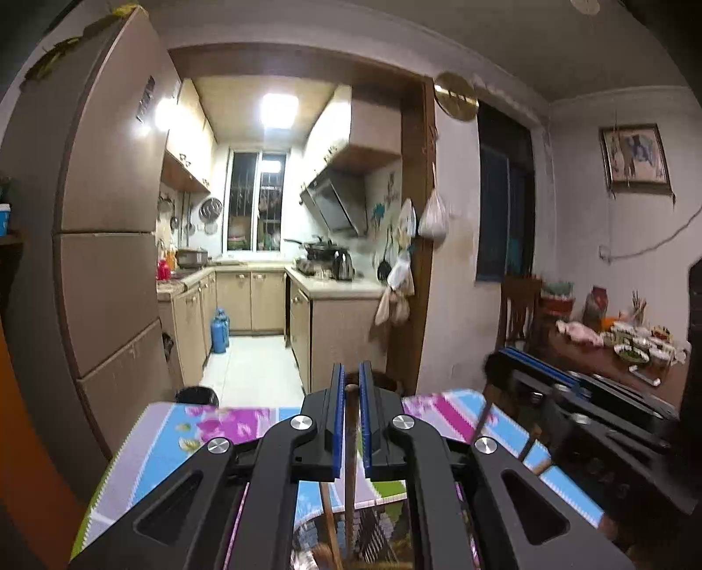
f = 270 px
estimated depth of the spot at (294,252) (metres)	3.29
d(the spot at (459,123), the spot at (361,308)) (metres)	1.32
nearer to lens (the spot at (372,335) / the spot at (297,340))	spot at (372,335)
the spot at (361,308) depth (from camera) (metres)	1.63
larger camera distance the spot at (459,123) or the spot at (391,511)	spot at (459,123)
